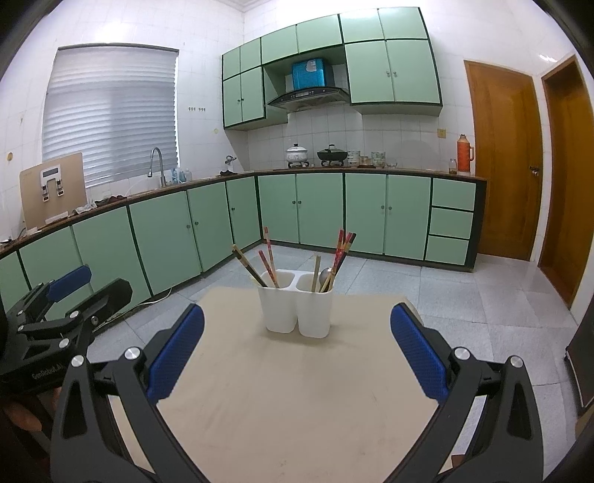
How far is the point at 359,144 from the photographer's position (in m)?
2.135

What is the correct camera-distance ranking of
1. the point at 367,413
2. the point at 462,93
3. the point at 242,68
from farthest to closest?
the point at 242,68 → the point at 462,93 → the point at 367,413

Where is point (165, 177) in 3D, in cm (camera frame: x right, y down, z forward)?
(-127.1, -63.2, 185.4)

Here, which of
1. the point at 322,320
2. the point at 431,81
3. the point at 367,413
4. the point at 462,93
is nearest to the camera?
the point at 367,413

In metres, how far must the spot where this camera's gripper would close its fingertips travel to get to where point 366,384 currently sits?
0.305

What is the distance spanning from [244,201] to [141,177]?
105.0 cm

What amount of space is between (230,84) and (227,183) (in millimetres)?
1342

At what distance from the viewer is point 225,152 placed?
247.2 centimetres

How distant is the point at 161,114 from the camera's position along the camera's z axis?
165.9 cm

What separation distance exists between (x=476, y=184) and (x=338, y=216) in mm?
1225

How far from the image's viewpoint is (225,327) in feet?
1.604

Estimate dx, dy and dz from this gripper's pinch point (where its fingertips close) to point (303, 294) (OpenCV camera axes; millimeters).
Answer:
(9, 55, 280)

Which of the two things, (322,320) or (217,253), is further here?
(217,253)

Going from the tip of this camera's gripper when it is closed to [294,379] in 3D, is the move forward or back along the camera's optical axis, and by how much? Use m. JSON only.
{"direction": "forward", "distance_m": 0.222}

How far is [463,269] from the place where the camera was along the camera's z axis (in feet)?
5.002

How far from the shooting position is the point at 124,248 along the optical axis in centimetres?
117.9

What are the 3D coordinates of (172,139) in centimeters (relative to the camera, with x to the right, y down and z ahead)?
(-124.4, -103.2, 184.7)

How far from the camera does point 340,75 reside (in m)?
1.924

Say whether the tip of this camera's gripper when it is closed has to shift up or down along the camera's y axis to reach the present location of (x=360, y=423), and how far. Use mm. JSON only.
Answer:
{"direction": "down", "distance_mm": 233}

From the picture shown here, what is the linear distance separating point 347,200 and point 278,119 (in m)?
1.266

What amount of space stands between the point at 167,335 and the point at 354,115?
8.103 ft

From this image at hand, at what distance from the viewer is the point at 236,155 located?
2.637 meters

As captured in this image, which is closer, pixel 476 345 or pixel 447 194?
pixel 476 345

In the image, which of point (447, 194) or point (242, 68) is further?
point (242, 68)

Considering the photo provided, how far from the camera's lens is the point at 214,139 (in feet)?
7.527

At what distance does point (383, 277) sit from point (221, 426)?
1.568 m

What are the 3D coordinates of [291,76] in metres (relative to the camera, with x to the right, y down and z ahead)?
(-0.077, -1.958, 2.159)
